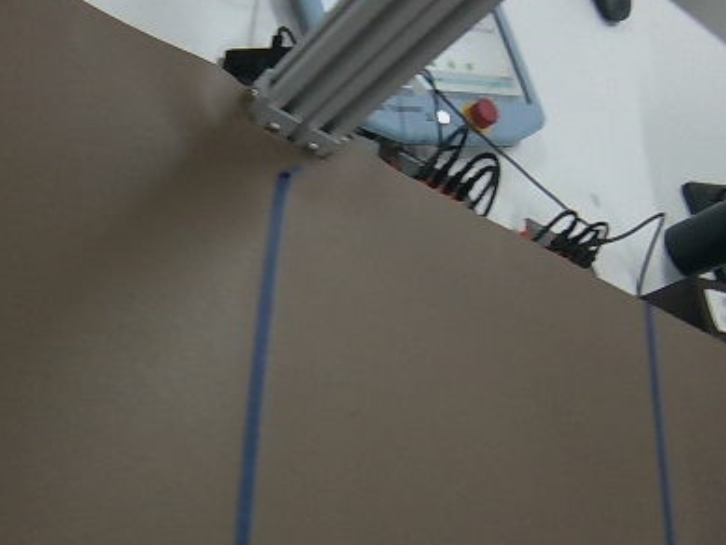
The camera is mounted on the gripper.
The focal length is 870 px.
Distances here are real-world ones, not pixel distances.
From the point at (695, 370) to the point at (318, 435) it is 45.4 cm.
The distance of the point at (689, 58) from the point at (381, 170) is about 87.3 cm.
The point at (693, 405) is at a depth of 81.6 cm.
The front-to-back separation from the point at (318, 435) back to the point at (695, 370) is 30.0 cm.
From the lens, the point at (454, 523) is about 58.3 cm away.
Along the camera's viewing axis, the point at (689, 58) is 136.7 cm out.
